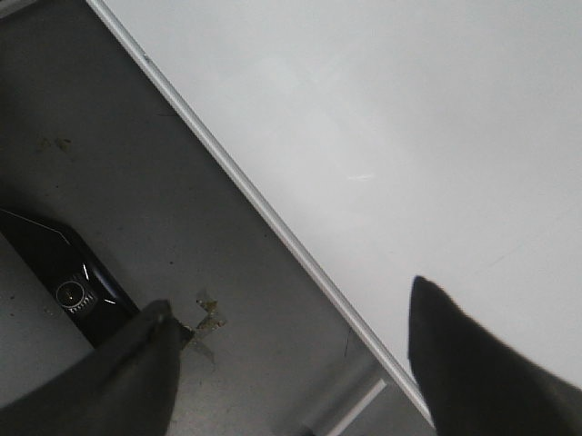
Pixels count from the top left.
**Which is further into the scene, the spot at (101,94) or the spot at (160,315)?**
the spot at (101,94)

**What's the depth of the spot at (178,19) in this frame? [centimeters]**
42.1 centimeters

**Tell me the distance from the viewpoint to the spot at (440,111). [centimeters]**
32.5 centimeters

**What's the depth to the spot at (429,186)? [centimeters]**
35.1 centimeters

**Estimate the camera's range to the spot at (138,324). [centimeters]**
9.6 centimeters

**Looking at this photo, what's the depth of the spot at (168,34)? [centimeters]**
43.4 centimeters

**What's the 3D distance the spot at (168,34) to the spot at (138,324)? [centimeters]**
39.8 centimeters

